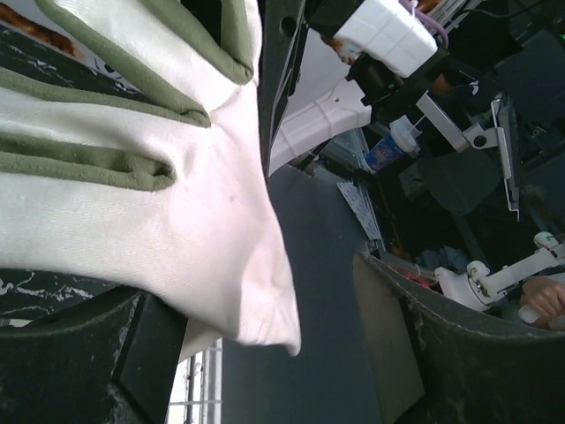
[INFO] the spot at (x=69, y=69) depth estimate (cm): 59.6
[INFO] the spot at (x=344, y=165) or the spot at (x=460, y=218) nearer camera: spot at (x=344, y=165)
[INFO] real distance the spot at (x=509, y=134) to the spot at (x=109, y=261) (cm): 60.3
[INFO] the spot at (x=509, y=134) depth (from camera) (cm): 52.2
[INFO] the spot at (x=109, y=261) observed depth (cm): 9.6
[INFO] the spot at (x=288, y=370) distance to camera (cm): 53.5
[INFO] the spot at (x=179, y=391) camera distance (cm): 42.7
